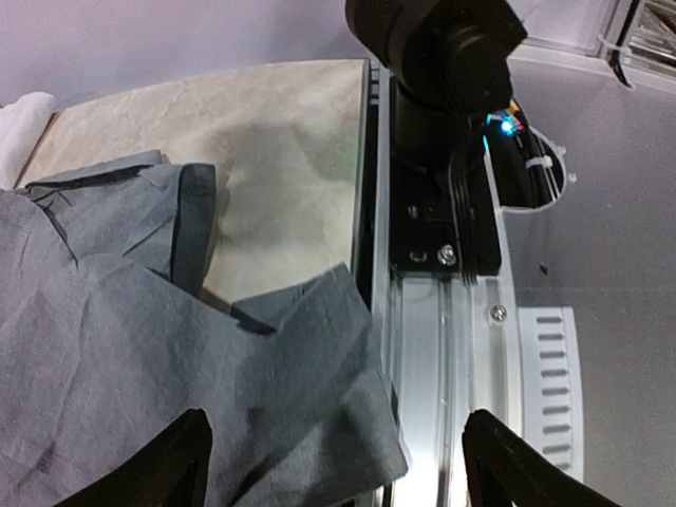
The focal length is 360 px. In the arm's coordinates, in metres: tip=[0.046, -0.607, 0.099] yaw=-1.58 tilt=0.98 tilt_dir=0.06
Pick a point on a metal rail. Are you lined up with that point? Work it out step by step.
Metal rail: at (433, 358)
Where the gripper would land if lowered straight down: (353, 437)
Offset right in the picture ≈ 0.044 m
Offset up in the picture ≈ 0.041 m
Picture right, in the arm's axes = (cos(yaw), sin(yaw)) = (cos(-1.58), sin(-1.58)) = (-0.009, -1.000)
Picture up, in the arm's axes = (-sin(yaw), cos(yaw)) = (1.000, -0.009)
Move = offset right * picture right + offset up * picture up = 0.044 * (-0.009, -1.000) + 0.041 * (1.000, -0.009) = (0.041, -0.044) m
Goal = tip + move = (0.046, -0.607) + (0.041, -0.044) = (0.087, -0.651) m
Length of the move = sqrt(0.041^2 + (-0.044)^2) = 0.060 m
Lined up (within 0.02 m)? 0.060 >= 0.02, so no
